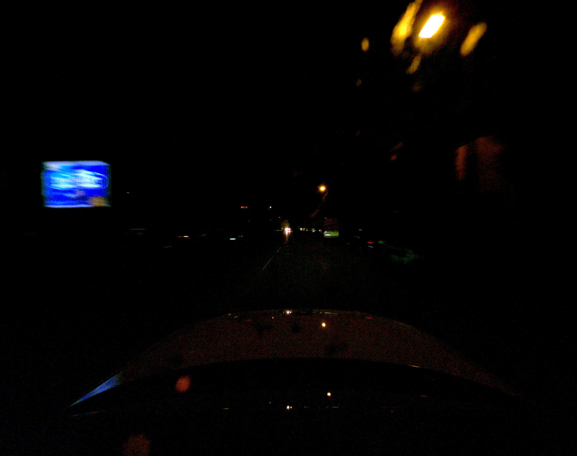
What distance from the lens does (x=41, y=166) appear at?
12736 millimetres

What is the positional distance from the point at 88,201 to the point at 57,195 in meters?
1.86

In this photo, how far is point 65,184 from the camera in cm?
1218

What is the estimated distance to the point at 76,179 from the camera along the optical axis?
1215 cm

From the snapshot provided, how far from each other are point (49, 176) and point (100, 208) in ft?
11.6

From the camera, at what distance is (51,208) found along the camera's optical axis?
39.5 ft

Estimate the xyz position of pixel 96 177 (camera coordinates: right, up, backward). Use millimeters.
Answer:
(-11021, 2755, -12132)

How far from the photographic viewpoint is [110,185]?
1208cm

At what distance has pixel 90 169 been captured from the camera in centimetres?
1210

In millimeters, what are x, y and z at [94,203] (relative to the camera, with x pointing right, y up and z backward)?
(-11158, 1291, -12132)

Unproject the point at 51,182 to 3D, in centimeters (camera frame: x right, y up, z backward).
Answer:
(-1357, 244, -1215)

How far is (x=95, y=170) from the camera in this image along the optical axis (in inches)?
478

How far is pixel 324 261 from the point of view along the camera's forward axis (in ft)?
30.8

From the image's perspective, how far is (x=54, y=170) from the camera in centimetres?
1222
